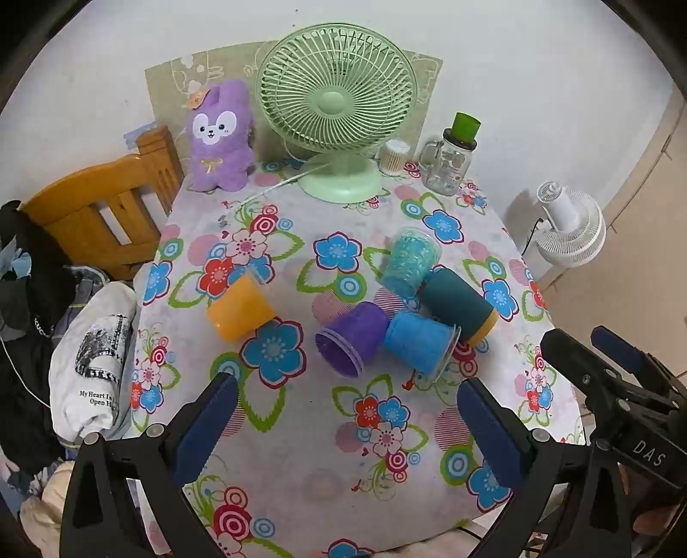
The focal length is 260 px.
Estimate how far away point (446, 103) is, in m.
0.447
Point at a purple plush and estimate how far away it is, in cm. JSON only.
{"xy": [220, 125], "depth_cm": 35.7}
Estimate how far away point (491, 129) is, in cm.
50.6
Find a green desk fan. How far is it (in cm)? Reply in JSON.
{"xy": [337, 88], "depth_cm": 24.5}
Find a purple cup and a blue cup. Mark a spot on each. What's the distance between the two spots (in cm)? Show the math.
Purple cup: at (351, 340), depth ≈ 26.9 cm
Blue cup: at (416, 253), depth ≈ 34.7 cm
Difference across the image ≈ 13.8 cm
Depth difference = 34.7 − 26.9 = 7.8 cm
Straight-line distance = √(difference across the image² + depth difference²) = √(13.8² + 7.8²) = 15.9 cm
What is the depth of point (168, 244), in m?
0.385
